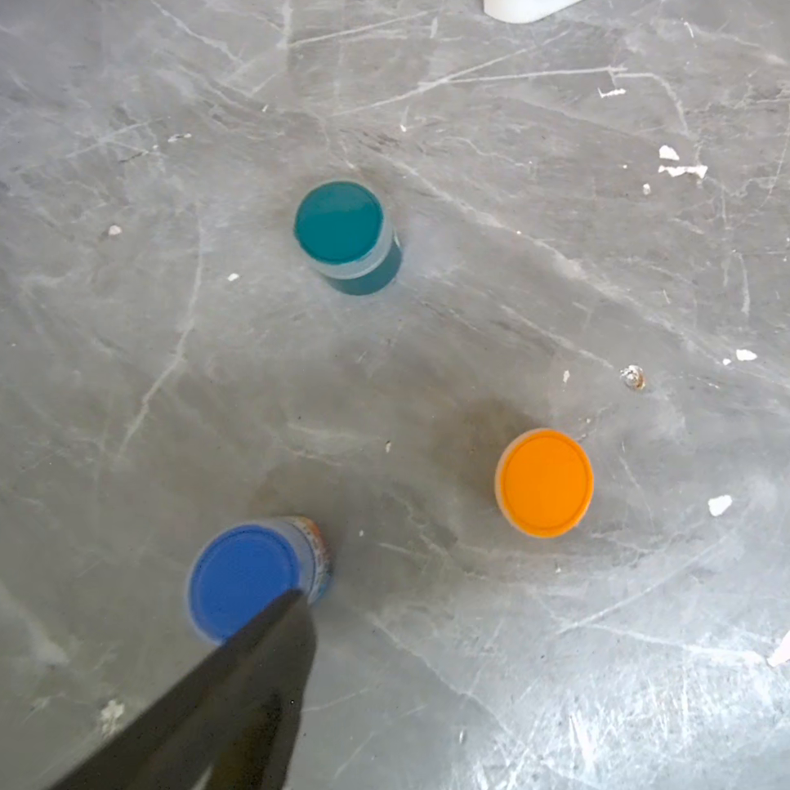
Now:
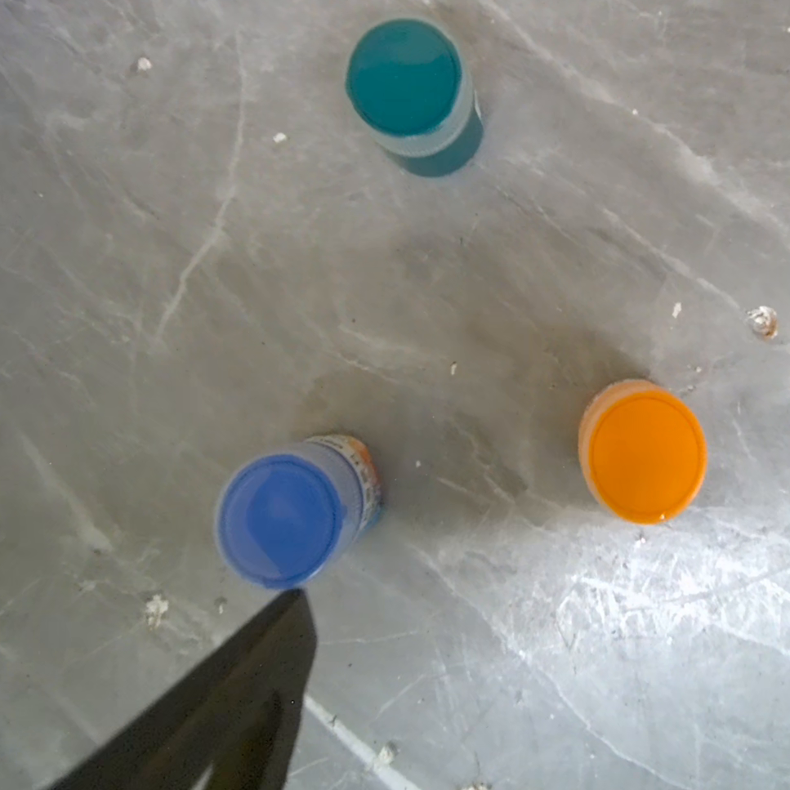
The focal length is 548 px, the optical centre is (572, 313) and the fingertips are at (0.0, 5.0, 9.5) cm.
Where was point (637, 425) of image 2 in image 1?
[537, 458]
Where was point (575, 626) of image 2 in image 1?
[508, 657]
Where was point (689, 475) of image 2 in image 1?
[580, 493]
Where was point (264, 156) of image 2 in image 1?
[219, 293]
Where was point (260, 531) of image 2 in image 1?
[226, 596]
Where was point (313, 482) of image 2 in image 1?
[273, 546]
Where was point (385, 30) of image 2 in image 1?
[323, 190]
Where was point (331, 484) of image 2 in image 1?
[289, 545]
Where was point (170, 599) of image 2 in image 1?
[126, 701]
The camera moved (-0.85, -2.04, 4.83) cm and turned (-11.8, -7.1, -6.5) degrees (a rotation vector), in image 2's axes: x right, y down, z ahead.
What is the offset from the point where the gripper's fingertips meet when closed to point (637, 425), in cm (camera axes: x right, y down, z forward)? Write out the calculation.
Same point in image 1: (537, 458)
Lens distortion: small
Corrected for the turn = (537, 458) rotated by (11.8, 7.1, 6.5) degrees = (596, 341)
Parallax in y = 341 - 425 = -84 px
Pixels from centre = 341 - 313 = 28 px
Depth = (focal length × move down - pixels from centre × move ahead) / parallax = (548 × (-2.04) - 28 × 4.83) / (-84) = (-1117.92 - 135.24) / (-84) = -1253.16 / (-84) = 14.9 cm
Right of the camera ≈ 1.8 cm
Down from the camera ≈ 2.9 cm
Offset = (right, down, depth) - fingertips = (1.8, 2.9, 14.9) - (0.0, 5.0, 9.5) = (1.8, -2.1, 5.4) cm
Between the fingers? no
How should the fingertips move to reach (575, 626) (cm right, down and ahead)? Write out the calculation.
Same point in image 1: (508, 657)
Lens distortion: small
Corrected for the turn = (508, 657) rotated by (11.8, 7.1, 6.5) degrees = (551, 509)
Parallax in y = 509 - 626 = -117 px
Pixels from centre = 509 - 313 = 196 px
Depth = (focal length × move down - pixels from centre × move ahead) / parallax = (548 × (-2.04) - 196 × 4.83) / (-117) = (-1117.92 - 946.68) / (-117) = -2064.6 / (-117) = 17.6 cm
Right of the camera ≈ 0.1 cm
Down from the camera ≈ 9.4 cm
Offset = (right, down, depth) - fingertips = (0.1, 9.4, 17.6) - (0.0, 5.0, 9.5) = (0.1, 4.4, 8.1) cm
Between the fingers? no
